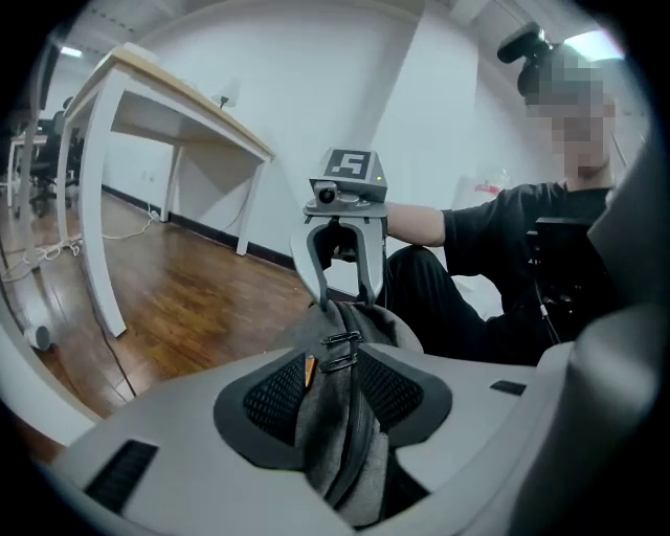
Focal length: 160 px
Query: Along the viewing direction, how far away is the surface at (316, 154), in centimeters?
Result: Maybe 91.5cm.
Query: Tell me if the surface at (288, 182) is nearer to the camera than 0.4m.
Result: no
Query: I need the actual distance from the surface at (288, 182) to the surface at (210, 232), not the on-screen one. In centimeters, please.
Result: Approximately 75.2cm.
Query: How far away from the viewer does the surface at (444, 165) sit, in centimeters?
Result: Maybe 83.2cm.
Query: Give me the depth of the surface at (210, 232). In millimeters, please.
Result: 1076mm, roughly.
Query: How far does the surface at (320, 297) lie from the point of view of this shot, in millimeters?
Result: About 129mm from the camera.
